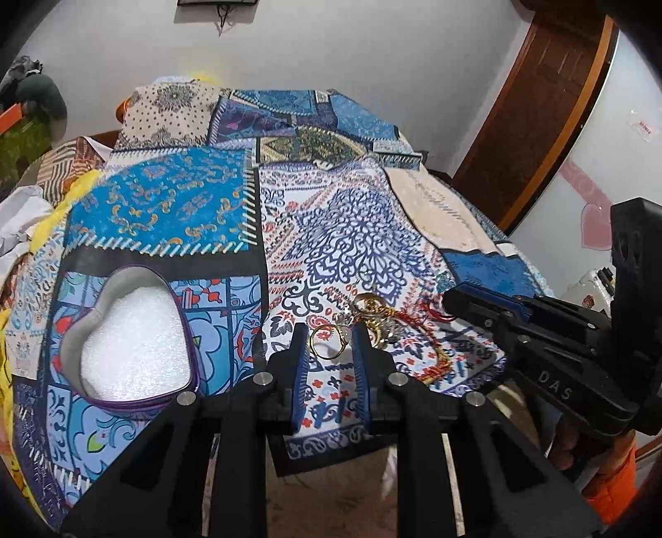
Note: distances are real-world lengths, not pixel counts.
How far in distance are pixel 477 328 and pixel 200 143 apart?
54.3cm

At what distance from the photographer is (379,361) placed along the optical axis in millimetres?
90

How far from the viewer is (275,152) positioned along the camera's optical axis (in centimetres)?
39.0

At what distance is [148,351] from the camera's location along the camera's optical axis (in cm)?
11.6

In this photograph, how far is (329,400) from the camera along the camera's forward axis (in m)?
0.114

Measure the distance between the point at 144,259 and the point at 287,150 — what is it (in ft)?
1.009

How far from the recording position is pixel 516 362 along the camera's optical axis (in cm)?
9.0

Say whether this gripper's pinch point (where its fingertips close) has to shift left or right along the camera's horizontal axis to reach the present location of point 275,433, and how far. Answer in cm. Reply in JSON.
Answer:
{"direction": "left", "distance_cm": 1.8}

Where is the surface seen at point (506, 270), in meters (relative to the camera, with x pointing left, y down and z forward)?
(-0.211, 0.004, 0.255)

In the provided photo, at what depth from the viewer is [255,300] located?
186 mm

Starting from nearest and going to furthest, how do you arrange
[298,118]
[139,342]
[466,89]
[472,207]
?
[139,342]
[472,207]
[298,118]
[466,89]

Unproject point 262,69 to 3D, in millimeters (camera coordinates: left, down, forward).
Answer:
(373, -1063, 1027)

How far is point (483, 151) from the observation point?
5.468ft

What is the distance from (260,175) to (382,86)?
151.8cm

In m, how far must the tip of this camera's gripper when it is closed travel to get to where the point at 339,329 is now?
0.020

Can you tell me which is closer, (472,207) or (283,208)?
(283,208)

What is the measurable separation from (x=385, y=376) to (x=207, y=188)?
0.258 meters

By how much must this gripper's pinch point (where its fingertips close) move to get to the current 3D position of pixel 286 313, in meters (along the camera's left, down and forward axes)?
(0.027, -0.007, 0.019)

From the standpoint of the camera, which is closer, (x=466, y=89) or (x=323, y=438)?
(x=323, y=438)

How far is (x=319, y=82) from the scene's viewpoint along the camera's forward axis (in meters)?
1.195

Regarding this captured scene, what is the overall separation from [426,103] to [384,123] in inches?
46.74

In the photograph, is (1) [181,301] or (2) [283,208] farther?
(2) [283,208]

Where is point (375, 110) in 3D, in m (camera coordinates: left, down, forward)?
(-0.288, -1.040, 1.451)

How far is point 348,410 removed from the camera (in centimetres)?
11.0

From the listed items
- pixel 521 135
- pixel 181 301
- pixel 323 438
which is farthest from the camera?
pixel 521 135

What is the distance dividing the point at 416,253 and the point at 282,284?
0.117 m

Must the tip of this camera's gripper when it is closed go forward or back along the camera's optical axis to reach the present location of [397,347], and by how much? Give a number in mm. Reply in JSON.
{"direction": "forward", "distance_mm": 19}
